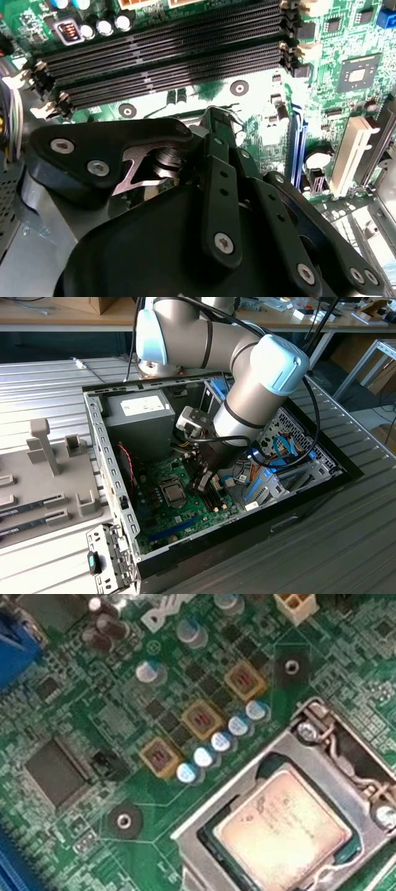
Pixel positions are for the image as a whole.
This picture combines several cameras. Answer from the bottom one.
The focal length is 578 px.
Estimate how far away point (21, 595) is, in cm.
17.4
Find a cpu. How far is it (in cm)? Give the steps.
Location: (281, 832)
Endpoints: (242, 867), (319, 796)
Span in pixels = sqrt((319 - 242)^2 + (867 - 796)^2) = 105 px
Physical span ≈ 3.2 cm
Depth = focal length * physical span / span in pixels = 578 * 3.2 / 105 = 17.6 cm
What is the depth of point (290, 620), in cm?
19.3
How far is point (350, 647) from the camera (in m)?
0.188
